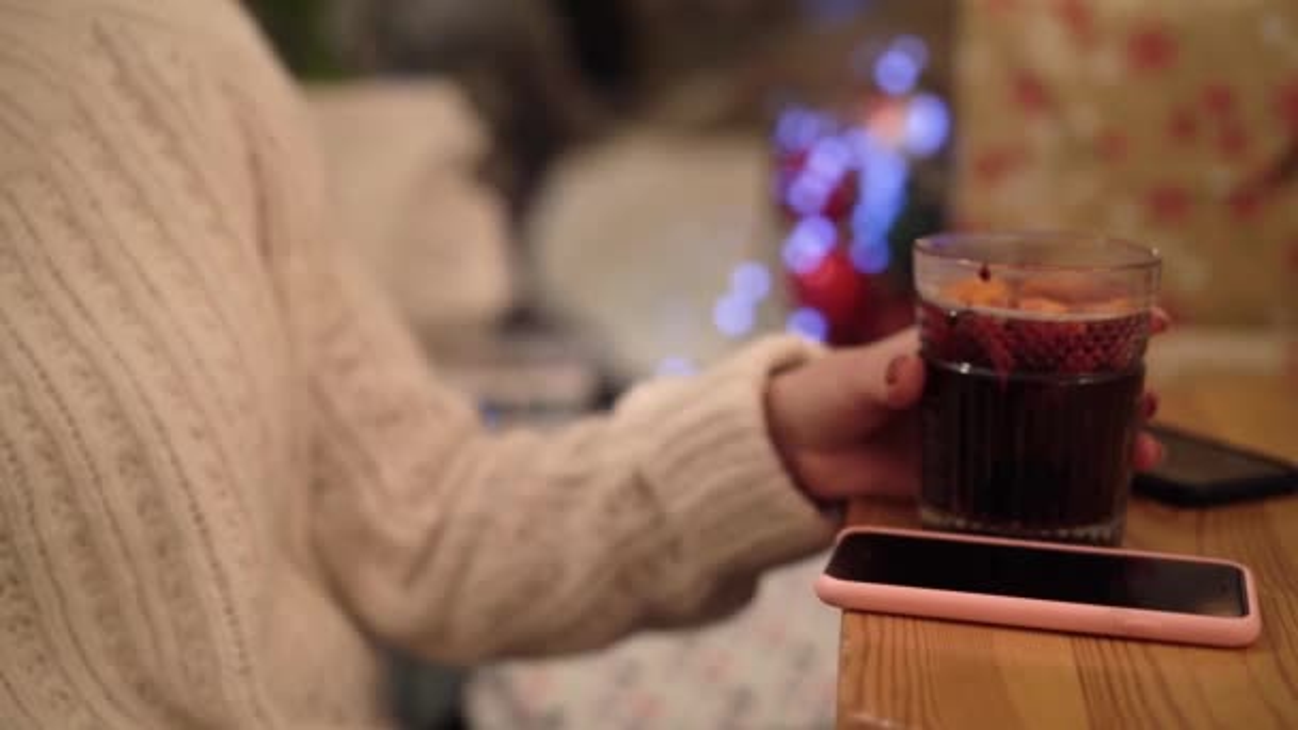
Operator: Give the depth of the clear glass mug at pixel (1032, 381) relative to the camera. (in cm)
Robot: 71.2
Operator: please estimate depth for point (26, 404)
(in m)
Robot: 0.744
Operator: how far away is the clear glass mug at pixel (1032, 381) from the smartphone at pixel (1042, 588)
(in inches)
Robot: 3.1
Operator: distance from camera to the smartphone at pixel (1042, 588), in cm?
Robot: 66.8
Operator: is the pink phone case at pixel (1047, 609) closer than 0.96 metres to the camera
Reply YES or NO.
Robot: YES.
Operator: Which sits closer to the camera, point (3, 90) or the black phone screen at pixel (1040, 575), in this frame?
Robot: black phone screen at pixel (1040, 575)
